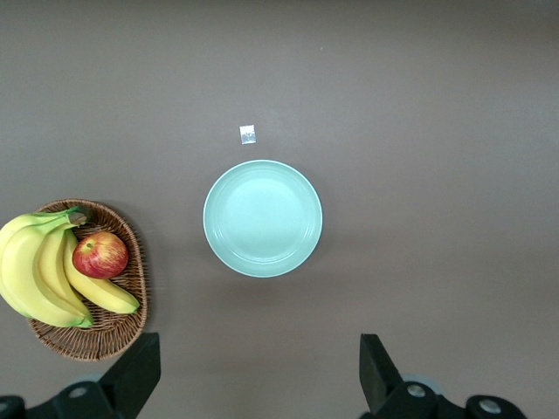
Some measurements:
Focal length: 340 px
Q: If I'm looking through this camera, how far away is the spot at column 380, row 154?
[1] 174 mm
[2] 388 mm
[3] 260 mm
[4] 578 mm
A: [4] 578 mm
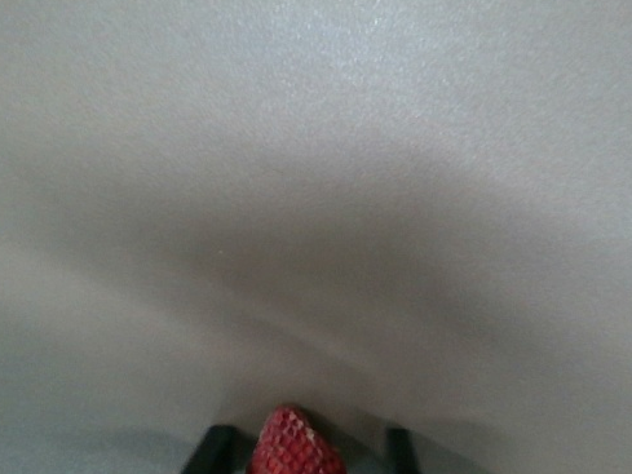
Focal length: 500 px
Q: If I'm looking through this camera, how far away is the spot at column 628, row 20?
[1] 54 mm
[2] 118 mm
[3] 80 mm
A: [2] 118 mm
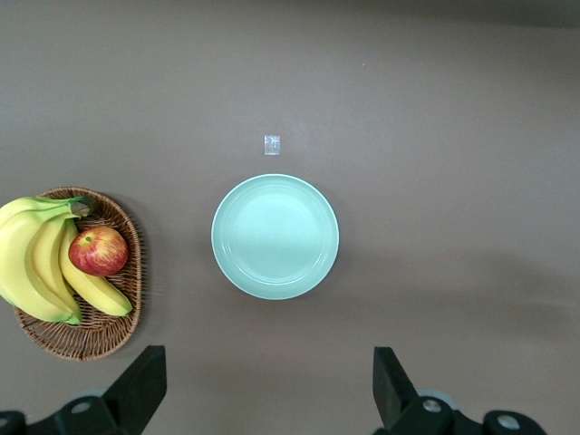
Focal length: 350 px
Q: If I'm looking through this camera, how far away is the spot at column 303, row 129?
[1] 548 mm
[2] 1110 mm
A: [1] 548 mm
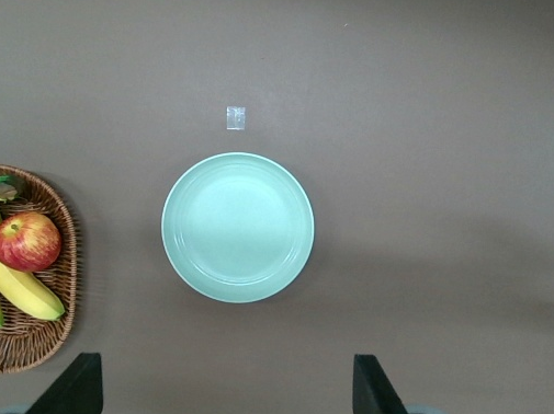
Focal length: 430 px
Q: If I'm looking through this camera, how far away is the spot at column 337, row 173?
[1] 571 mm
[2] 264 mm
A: [1] 571 mm
